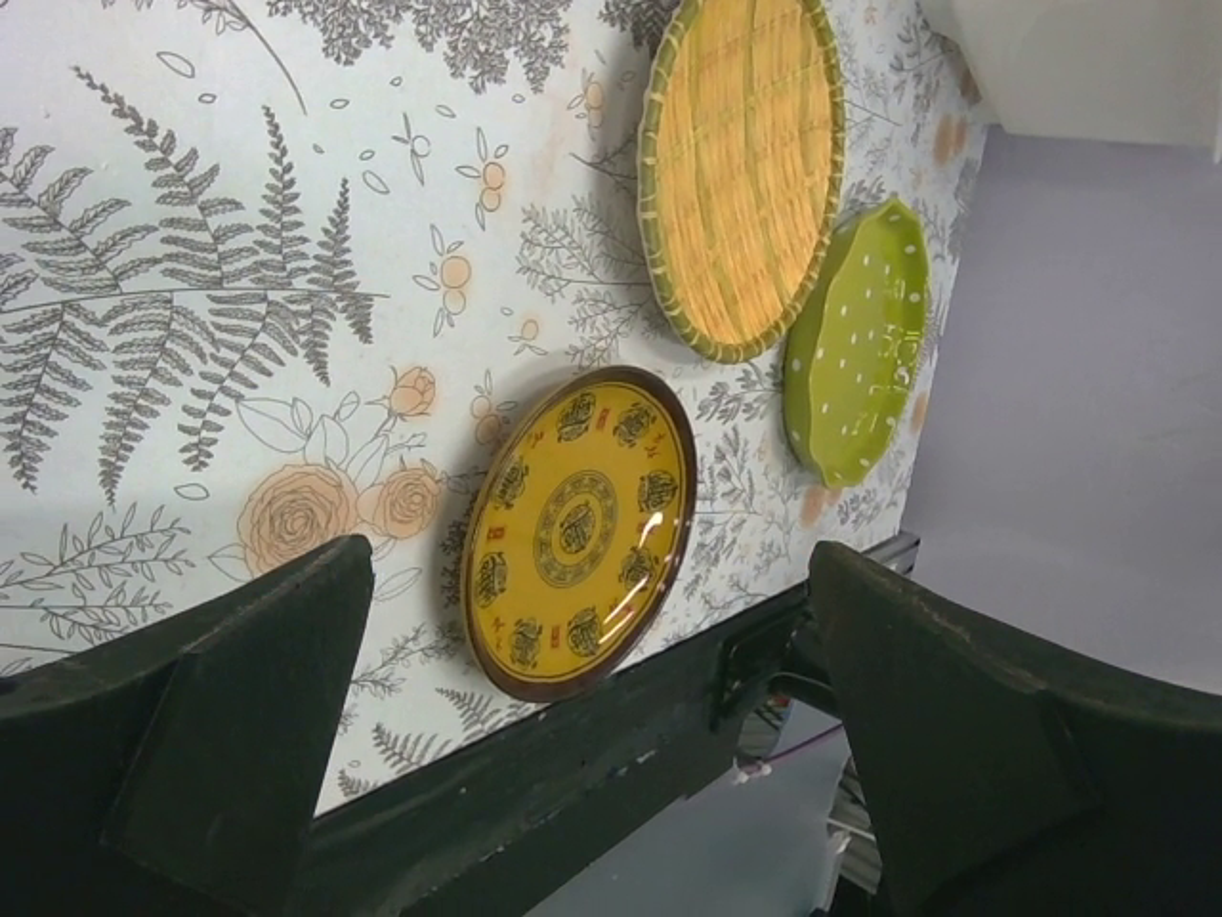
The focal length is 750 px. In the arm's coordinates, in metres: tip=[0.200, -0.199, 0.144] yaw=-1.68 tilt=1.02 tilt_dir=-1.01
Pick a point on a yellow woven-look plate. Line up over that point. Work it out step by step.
Yellow woven-look plate: at (745, 104)
Spot straight below the gripper: (266, 444)
Gap right in the picture ≈ 0.238 m
Gap up in the picture ≈ 0.116 m
Picture right, in the arm's axes = (cos(yaw), sin(yaw)) = (cos(-1.68), sin(-1.68)) = (-0.109, -0.994)
Picture up, in the arm's axes = (-sin(yaw), cos(yaw)) = (0.994, -0.109)
Move = gap right × picture right + gap up × picture up = 0.238 × (-0.109, -0.994) + 0.116 × (0.994, -0.109) = (0.089, -0.249) m
Target = tip + move = (0.200, -0.199) + (0.089, -0.249) = (0.289, -0.448) m
Length of the move = √(0.089² + (-0.249)²) = 0.264 m
Already lined up (within 0.02 m)? 0.264 ≥ 0.02, so no
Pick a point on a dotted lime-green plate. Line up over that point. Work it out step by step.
Dotted lime-green plate: at (860, 329)
Spot straight below the gripper: (266, 444)
Gap right in the picture ≈ 0.421 m
Gap up in the picture ≈ -0.009 m (measured in the arm's xy plane; from this camera angle, the point appears above the landing spot)
Picture right, in the arm's axes = (cos(yaw), sin(yaw)) = (cos(-1.68), sin(-1.68)) = (-0.109, -0.994)
Picture up, in the arm's axes = (-sin(yaw), cos(yaw)) = (0.994, -0.109)
Move = gap right × picture right + gap up × picture up = 0.421 × (-0.109, -0.994) + (-0.009) × (0.994, -0.109) = (-0.055, -0.417) m
Target = tip + move = (0.200, -0.199) + (-0.055, -0.417) = (0.145, -0.616) m
Length of the move = √((-0.055)² + (-0.417)²) = 0.421 m
Already lined up (within 0.02 m)? 0.421 ≥ 0.02, so no
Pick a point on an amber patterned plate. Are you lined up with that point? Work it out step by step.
Amber patterned plate: at (587, 497)
Spot straight below the gripper: (266, 444)
Gap right in the picture ≈ 0.141 m
Gap up in the picture ≈ -0.056 m
Picture right, in the arm's axes = (cos(yaw), sin(yaw)) = (cos(-1.68), sin(-1.68)) = (-0.109, -0.994)
Picture up, in the arm's axes = (-sin(yaw), cos(yaw)) = (0.994, -0.109)
Move = gap right × picture right + gap up × picture up = 0.141 × (-0.109, -0.994) + (-0.056) × (0.994, -0.109) = (-0.071, -0.134) m
Target = tip + move = (0.200, -0.199) + (-0.071, -0.134) = (0.129, -0.333) m
Length of the move = √((-0.071)² + (-0.134)²) = 0.152 m
Lined up (within 0.02 m)? 0.152 ≥ 0.02, so no
